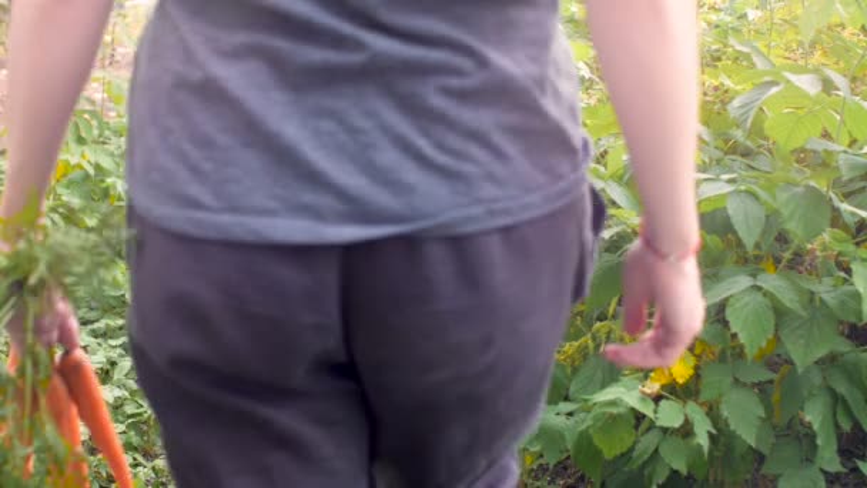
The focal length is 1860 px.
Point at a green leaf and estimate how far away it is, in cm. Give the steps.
Pixel: (823, 428)
Endpoints: (819, 390), (830, 470)
Apparent span = sqrt((830 - 819)^2 + (470 - 390)^2) = 81 px
Real span ≈ 10.6 cm
Depth = focal length * real span / apparent span = 1860 * 10.6 / 81 = 243.4 cm
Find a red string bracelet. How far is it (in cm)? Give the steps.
Pixel: (663, 254)
Endpoints: (640, 240), (696, 254)
Apparent span = sqrt((696 - 640)^2 + (254 - 240)^2) = 58 px
Real span ≈ 5.2 cm
Depth = focal length * real span / apparent span = 1860 * 5.2 / 58 = 166.8 cm
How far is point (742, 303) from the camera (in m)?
2.38
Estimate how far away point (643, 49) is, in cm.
155.5
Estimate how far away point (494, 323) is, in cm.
157.6
